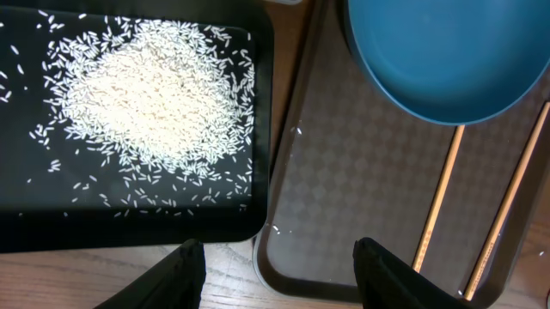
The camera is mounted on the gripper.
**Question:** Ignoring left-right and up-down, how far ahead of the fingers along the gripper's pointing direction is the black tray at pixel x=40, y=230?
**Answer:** About 10.3 centimetres.

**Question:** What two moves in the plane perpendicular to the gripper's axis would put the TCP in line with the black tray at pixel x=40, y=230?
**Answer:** Left: 19.1 centimetres, then down: 8.2 centimetres.

